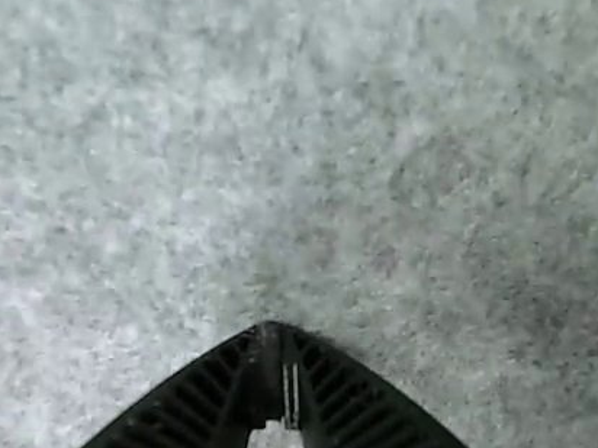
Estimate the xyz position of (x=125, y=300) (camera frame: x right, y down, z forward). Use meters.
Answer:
(-0.031, 0.014, 0.117)

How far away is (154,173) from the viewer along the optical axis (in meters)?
0.111

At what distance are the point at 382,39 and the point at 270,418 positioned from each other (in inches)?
2.63

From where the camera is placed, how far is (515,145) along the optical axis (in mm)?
110

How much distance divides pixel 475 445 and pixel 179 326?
61mm

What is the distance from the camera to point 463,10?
104 mm

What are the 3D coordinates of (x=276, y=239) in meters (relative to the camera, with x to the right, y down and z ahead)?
(-0.004, 0.003, 0.114)

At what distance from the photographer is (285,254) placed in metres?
0.115

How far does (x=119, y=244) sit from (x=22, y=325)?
2.4 cm

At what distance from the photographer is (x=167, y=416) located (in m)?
0.100

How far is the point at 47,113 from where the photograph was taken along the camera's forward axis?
109 mm

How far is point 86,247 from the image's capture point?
114mm

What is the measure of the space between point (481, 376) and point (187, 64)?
0.076 m

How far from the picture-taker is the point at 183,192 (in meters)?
0.112

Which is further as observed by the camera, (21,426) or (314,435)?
(21,426)

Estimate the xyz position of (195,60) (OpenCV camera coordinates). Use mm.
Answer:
(-17, -26, 106)

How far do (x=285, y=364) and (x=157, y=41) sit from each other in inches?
2.29

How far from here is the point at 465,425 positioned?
12.4cm
